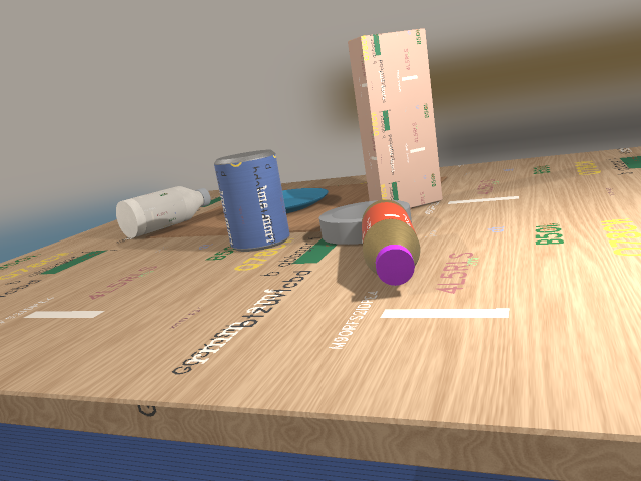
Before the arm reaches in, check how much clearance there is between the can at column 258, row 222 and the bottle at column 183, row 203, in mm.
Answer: 191 mm
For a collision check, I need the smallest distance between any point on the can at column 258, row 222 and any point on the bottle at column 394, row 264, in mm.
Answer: 117 mm
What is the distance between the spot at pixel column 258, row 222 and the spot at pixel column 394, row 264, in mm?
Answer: 246 mm
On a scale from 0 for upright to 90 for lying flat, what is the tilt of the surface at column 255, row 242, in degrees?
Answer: 1 degree
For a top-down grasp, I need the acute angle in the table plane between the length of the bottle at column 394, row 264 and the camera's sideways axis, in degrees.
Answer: 86 degrees
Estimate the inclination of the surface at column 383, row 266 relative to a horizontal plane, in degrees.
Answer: 90 degrees
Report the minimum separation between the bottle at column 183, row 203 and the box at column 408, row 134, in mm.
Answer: 299 mm
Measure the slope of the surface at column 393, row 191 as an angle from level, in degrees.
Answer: 90 degrees
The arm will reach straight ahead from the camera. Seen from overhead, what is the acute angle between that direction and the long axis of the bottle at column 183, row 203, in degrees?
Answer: 43 degrees
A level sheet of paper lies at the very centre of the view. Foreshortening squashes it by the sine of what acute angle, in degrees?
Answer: 14 degrees
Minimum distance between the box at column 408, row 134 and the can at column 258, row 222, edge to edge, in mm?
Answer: 124 mm
